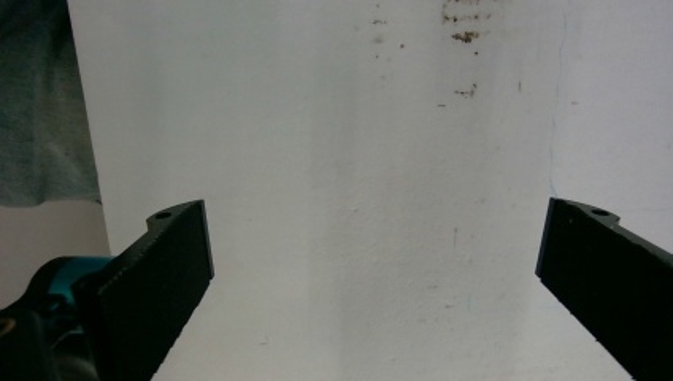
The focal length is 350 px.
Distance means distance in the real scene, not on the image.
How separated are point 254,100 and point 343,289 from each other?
142mm

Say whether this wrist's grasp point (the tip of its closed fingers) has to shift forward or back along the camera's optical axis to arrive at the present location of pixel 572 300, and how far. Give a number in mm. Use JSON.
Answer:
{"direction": "back", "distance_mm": 28}

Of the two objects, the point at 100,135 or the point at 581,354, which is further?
the point at 581,354

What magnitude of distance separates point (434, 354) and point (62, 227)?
39.95 inches

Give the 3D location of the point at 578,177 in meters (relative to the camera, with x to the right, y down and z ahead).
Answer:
(0.166, -0.009, 0.234)

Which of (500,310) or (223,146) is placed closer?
(223,146)

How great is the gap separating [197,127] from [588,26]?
0.254 m

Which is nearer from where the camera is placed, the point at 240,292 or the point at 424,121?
the point at 424,121

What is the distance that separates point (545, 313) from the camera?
256mm

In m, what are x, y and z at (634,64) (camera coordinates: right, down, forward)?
(0.191, -0.081, 0.220)

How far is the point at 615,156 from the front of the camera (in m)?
0.232

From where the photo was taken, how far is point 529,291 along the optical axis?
0.824ft

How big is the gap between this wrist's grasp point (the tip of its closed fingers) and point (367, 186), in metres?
0.120

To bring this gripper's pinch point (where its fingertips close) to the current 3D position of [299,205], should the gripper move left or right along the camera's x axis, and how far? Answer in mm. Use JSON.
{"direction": "left", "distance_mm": 34}

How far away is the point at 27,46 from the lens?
0.279 meters

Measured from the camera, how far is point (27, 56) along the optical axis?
0.280 meters

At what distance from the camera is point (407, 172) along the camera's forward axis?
23.0 cm

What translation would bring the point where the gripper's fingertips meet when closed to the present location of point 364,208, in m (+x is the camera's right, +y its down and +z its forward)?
(0.010, 0.006, 0.122)

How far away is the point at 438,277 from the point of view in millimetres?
247

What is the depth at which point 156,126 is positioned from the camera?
21.9cm

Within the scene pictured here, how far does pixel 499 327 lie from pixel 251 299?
0.605ft

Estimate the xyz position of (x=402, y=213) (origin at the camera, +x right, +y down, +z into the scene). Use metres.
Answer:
(0.045, 0.016, 0.236)

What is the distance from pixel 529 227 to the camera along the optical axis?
0.790 ft

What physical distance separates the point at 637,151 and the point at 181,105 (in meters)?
0.303

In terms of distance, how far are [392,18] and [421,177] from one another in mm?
101
